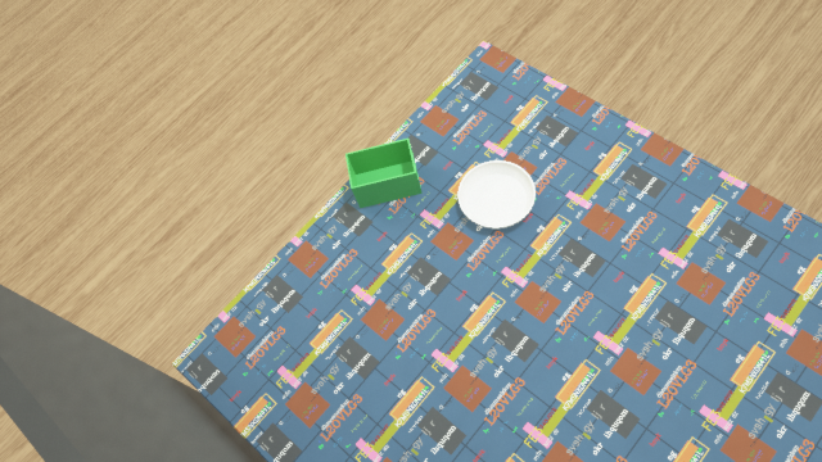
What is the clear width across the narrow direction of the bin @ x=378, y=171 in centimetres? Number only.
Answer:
5.8
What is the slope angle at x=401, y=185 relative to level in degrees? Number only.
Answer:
90
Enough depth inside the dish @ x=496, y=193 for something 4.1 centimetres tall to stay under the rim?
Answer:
no
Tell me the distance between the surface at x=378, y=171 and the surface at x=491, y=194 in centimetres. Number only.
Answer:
18.4
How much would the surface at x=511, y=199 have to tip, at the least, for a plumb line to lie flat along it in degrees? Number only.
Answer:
90
